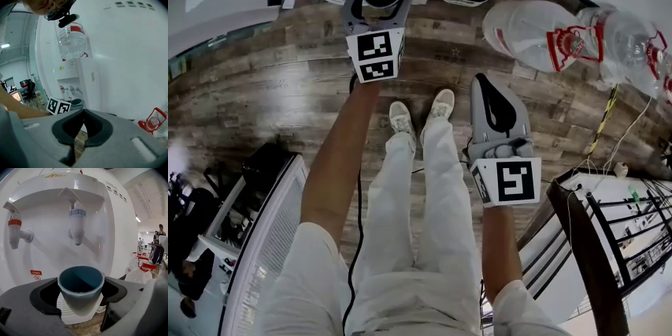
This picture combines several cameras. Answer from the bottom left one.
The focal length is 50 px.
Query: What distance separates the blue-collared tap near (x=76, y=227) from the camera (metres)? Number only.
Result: 0.060
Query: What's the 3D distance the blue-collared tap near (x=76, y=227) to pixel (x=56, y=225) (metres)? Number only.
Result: 0.064
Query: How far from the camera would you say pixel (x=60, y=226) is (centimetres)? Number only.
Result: 9.5
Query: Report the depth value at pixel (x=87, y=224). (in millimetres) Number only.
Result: 109
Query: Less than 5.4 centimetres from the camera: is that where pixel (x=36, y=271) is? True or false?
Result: false
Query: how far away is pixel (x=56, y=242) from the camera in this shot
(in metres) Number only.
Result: 0.101
